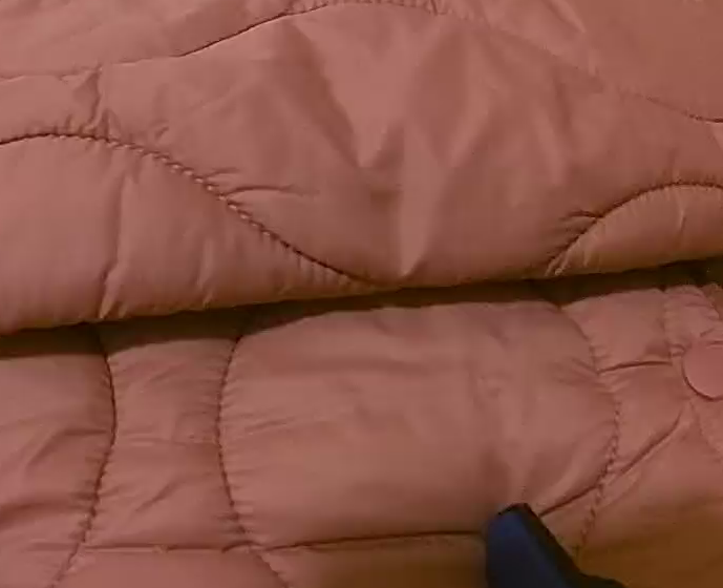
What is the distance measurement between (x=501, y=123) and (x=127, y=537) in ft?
0.350

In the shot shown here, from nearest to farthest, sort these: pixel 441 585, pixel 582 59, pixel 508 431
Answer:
1. pixel 441 585
2. pixel 508 431
3. pixel 582 59

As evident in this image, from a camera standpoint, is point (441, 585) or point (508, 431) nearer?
point (441, 585)

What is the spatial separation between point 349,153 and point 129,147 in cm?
4.2

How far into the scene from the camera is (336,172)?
12.0 cm

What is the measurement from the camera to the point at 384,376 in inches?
4.89

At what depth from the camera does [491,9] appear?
154mm

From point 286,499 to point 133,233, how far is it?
0.054 m

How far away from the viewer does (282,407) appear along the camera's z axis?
4.58 inches

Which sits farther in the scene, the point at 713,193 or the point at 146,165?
the point at 713,193

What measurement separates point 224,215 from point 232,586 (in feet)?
0.211

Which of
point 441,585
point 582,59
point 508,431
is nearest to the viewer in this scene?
point 441,585

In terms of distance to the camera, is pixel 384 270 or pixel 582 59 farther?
pixel 582 59

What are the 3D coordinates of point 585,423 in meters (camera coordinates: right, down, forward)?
(0.046, 0.025, 0.123)

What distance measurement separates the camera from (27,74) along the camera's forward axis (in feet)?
0.402

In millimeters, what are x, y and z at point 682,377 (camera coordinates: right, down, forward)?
(74, 17, 133)

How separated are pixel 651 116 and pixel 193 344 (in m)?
0.120

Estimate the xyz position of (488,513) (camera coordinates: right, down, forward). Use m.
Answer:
(0.024, 0.038, 0.110)

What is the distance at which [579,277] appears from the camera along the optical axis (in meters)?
0.149

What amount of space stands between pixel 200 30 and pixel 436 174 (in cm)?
6.1

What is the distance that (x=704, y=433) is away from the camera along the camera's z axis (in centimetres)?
12.4

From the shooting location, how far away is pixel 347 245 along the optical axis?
0.120m

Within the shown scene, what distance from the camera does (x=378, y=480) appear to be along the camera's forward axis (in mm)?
110
